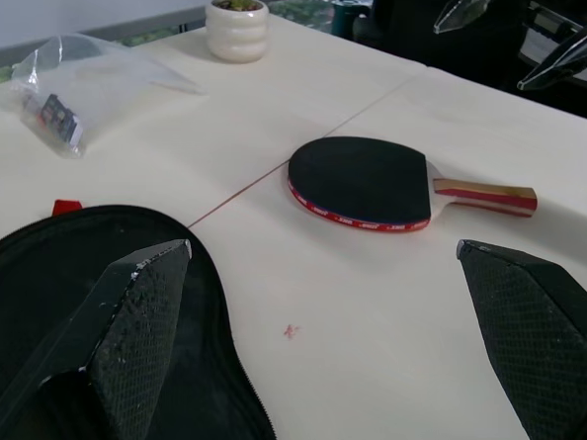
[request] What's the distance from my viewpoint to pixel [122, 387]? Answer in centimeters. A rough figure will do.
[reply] Roughly 6 centimeters from the viewpoint.
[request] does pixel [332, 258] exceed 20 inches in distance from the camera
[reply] no
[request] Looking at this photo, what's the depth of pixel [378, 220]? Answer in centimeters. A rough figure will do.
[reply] Pixel [378, 220] sits about 35 centimeters away.
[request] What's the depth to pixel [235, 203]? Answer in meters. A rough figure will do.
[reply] Estimated at 0.36 meters.
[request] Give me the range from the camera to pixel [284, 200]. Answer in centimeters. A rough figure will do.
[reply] About 37 centimeters from the camera.
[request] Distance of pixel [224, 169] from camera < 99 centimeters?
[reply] yes
